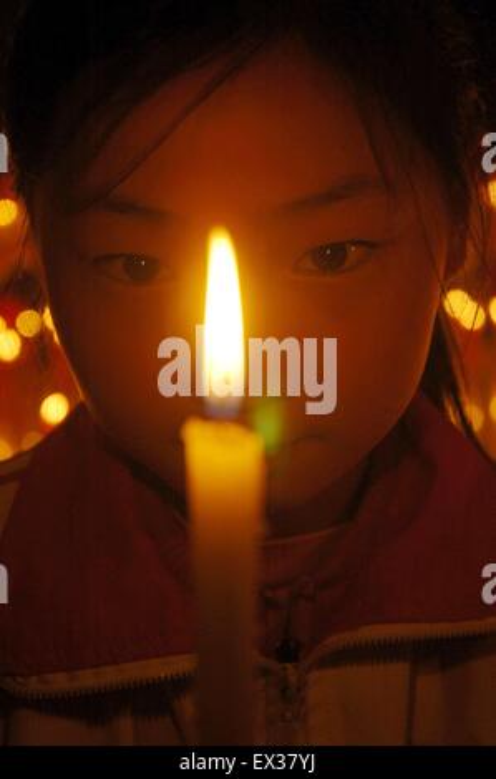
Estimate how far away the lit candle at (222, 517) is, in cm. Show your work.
Endpoints: (212, 231), (245, 745)
Actual size ≈ 10.1 cm
Size in pixels = √((245 - 212)² + (745 - 231)²) = 515 px
Focal length ≈ 1600 px
Depth = focal length × actual size / size in pixels = 1600 × 10.1 / 515 = 31.4 cm
